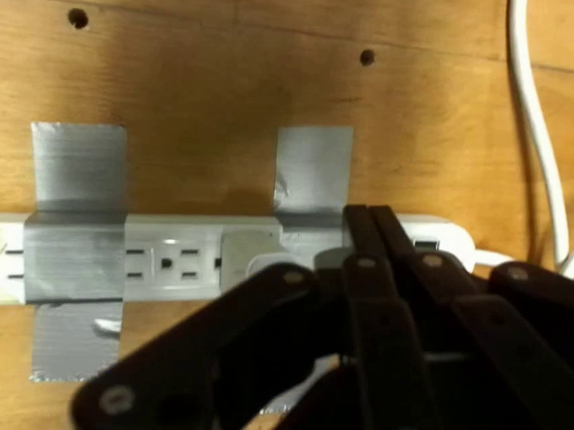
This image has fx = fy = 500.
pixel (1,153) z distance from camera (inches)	10.5
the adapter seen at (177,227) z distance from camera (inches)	10.7
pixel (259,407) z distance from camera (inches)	4.5
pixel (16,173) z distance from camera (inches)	10.7
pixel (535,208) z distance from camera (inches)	13.8
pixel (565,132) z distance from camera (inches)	13.5
